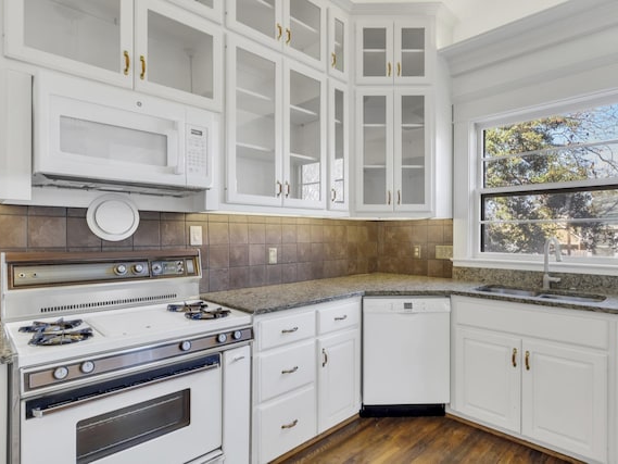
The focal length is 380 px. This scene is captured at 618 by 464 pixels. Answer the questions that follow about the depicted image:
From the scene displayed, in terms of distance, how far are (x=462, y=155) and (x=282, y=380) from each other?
211 cm

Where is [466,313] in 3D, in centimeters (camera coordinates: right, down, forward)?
(97, 50, 233)

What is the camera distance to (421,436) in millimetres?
2241

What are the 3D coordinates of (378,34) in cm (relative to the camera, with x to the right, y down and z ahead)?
(51, -144, 276)

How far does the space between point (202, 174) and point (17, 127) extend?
71cm

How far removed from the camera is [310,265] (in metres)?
2.86

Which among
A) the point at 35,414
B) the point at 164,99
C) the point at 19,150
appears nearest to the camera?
the point at 35,414

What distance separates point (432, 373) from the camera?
7.89 ft

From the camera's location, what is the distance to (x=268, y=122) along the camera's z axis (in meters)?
2.25

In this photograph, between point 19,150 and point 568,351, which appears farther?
point 568,351

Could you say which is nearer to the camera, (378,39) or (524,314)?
(524,314)

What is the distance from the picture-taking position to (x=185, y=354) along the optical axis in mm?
1552

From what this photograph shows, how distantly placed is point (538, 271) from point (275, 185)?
1.83 m

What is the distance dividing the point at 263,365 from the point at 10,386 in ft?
3.22

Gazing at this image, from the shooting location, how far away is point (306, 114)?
2.46 m

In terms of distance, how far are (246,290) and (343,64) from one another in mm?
1712

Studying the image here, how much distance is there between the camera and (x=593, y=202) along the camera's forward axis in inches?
93.8

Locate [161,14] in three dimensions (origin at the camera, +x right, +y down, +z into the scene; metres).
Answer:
(-0.70, -1.02, 1.79)

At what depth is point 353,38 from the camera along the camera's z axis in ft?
9.03

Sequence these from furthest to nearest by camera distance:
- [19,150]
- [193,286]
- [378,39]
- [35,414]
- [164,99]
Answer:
[378,39] > [193,286] > [164,99] > [19,150] > [35,414]

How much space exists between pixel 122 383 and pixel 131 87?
123 cm

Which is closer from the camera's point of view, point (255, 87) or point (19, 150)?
point (19, 150)

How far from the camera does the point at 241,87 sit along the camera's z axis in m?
2.12
